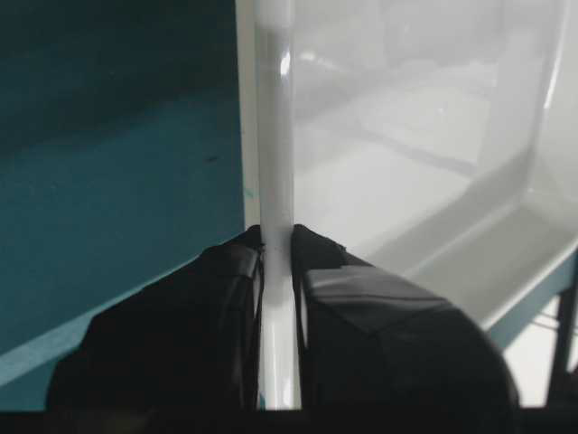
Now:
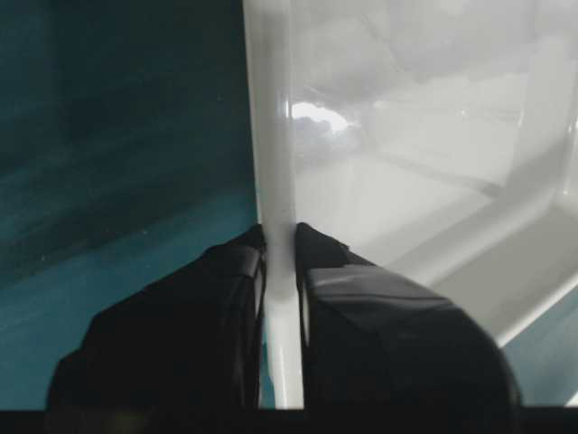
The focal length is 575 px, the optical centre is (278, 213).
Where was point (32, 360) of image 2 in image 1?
out of view
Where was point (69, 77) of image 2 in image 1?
out of view
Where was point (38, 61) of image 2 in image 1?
out of view
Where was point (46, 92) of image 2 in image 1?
out of view
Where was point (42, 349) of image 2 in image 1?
out of view
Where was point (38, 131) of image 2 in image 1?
out of view
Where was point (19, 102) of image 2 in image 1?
out of view
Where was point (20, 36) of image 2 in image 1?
out of view
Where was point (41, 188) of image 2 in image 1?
out of view
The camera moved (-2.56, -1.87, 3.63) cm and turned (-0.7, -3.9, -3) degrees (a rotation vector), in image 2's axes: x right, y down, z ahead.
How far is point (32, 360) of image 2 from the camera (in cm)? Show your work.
Same point in image 1: out of view, so can't triangulate
Depth by eye ≈ 14.2 cm
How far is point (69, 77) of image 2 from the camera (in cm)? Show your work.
Same point in image 1: out of view, so can't triangulate
Depth by eye ≈ 12.2 cm
